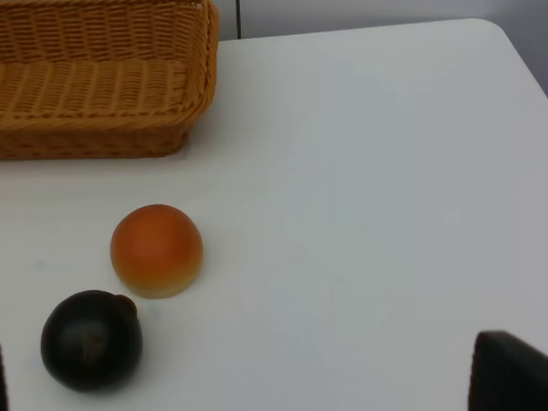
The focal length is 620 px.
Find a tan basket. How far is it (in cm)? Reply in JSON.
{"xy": [82, 77], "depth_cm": 64.9}
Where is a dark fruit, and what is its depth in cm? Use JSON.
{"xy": [91, 341], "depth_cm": 37.0}
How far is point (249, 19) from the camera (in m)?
0.700
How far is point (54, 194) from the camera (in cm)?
52.3
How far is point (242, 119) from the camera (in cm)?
58.1
